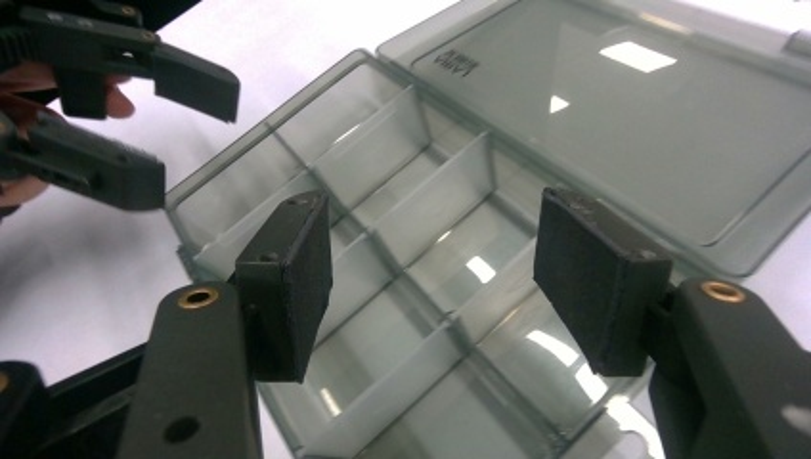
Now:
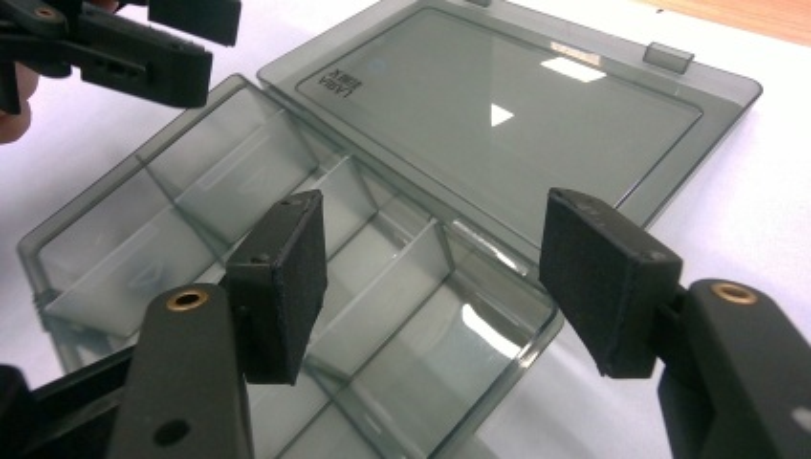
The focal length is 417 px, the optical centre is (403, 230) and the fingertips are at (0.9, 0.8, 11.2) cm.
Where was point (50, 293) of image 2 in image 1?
[191, 246]
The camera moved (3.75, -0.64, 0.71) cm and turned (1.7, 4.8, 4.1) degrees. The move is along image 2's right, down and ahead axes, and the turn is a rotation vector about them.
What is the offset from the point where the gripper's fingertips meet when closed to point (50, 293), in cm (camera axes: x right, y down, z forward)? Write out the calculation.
Same point in image 1: (191, 246)
Lens distortion: small
Without the rotation = (191, 246) rotated by (-1.7, -4.8, -4.1) degrees = (147, 277)
Disparity in x = 147 − 50 = 97 px
Pixels from centre = 147 − 403 = -256 px
Depth = (focal length × move right − pixels from centre × move ahead) / disparity = (417 × 3.75 − (-256) × 0.71) / 97 = (1563.75 − (-181.76)) / 97 = 1745.51 / 97 = 18.0 cm
Right of the camera ≈ -15.5 cm
Down from the camera ≈ 2.7 cm
Offset = (right, down, depth) − fingertips = (-15.5, 2.7, 18.0) − (0.9, 0.8, 11.2) = (-16.4, 1.9, 6.8) cm
Between the fingers? no
